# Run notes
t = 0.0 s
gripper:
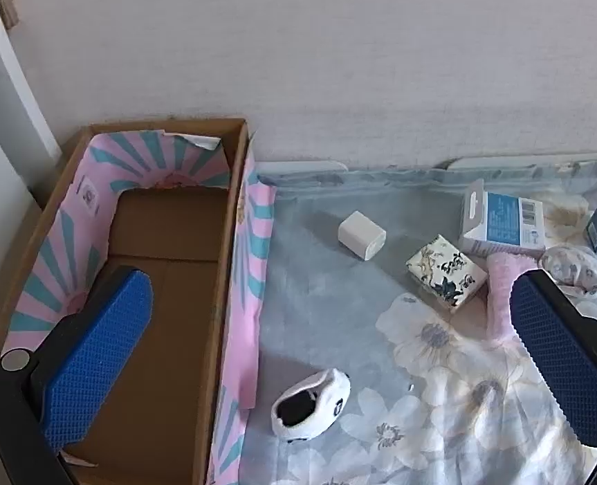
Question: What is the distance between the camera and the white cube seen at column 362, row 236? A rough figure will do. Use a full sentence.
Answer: Along the camera's viewing axis, the white cube seen at column 362, row 236 is 16 inches out.

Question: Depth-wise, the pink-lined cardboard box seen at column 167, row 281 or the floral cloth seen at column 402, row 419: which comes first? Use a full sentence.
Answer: Of the pink-lined cardboard box seen at column 167, row 281 and the floral cloth seen at column 402, row 419, the lower depth value goes to the floral cloth.

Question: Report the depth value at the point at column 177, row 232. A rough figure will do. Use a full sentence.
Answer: Measured from the camera, the point at column 177, row 232 is 18 inches away.

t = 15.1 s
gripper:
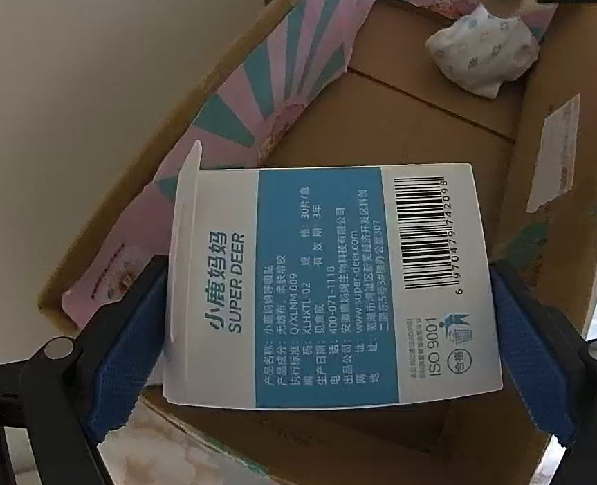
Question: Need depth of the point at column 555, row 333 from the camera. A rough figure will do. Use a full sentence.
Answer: The range from the camera to the point at column 555, row 333 is 3 inches.

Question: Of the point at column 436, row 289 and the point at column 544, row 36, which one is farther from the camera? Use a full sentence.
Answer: Out of the point at column 544, row 36 and the point at column 436, row 289, the one further from the camera is the point at column 544, row 36.

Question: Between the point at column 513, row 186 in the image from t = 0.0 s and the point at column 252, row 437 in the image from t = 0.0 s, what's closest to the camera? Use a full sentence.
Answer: The nearer to the camera, of the point at column 513, row 186 in the image from t = 0.0 s and the point at column 252, row 437 in the image from t = 0.0 s, is the point at column 252, row 437 in the image from t = 0.0 s.

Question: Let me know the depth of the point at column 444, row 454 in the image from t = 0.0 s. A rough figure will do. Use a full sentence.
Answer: The range from the camera to the point at column 444, row 454 in the image from t = 0.0 s is 12 inches.

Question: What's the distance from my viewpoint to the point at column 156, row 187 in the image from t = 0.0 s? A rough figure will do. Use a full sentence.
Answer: The point at column 156, row 187 in the image from t = 0.0 s sits 19 inches from the camera.

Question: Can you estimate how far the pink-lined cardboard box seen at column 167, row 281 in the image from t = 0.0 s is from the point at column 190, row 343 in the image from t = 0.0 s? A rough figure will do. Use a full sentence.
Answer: The vector from the point at column 190, row 343 in the image from t = 0.0 s to the pink-lined cardboard box seen at column 167, row 281 in the image from t = 0.0 s has a length of 3 inches.

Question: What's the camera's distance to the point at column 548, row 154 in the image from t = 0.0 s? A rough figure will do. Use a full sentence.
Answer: The point at column 548, row 154 in the image from t = 0.0 s appears at a camera distance of 18 inches.

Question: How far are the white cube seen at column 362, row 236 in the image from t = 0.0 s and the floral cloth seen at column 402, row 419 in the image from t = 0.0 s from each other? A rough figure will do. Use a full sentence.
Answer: The floral cloth seen at column 402, row 419 in the image from t = 0.0 s lies at a distance from the white cube seen at column 362, row 236 in the image from t = 0.0 s of about 7 inches.

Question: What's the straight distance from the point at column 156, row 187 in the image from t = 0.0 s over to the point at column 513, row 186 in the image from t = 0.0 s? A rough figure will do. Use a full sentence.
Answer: Measured in 3D, the distance from the point at column 156, row 187 in the image from t = 0.0 s to the point at column 513, row 186 in the image from t = 0.0 s is 17 inches.

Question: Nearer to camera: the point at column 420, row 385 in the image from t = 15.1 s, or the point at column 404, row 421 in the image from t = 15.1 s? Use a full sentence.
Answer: Comparing the point at column 420, row 385 in the image from t = 15.1 s and the point at column 404, row 421 in the image from t = 15.1 s, the smaller distance from the camera belongs to the point at column 420, row 385 in the image from t = 15.1 s.

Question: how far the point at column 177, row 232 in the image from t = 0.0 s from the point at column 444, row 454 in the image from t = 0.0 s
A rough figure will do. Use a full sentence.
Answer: The estimated distance from the point at column 444, row 454 in the image from t = 0.0 s to the point at column 177, row 232 in the image from t = 0.0 s is 13 inches.

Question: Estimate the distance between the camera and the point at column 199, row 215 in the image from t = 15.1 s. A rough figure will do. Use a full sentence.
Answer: The z-distance from the camera to the point at column 199, row 215 in the image from t = 15.1 s is 5 inches.

